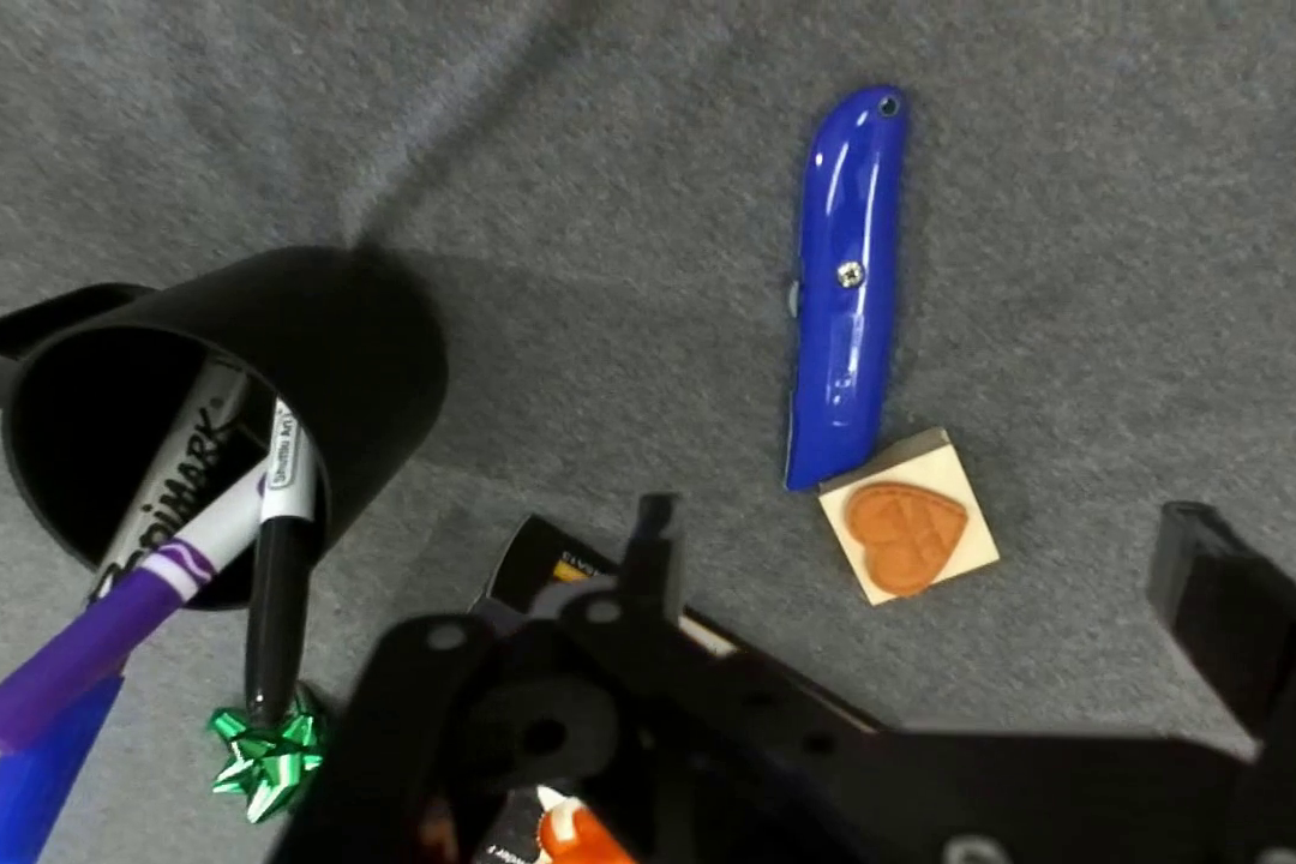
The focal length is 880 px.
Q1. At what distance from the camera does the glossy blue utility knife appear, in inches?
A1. 11.6 inches

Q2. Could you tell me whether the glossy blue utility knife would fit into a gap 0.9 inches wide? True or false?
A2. false

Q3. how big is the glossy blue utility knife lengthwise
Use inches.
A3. 5.3 inches

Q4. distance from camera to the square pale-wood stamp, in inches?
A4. 12.7 inches

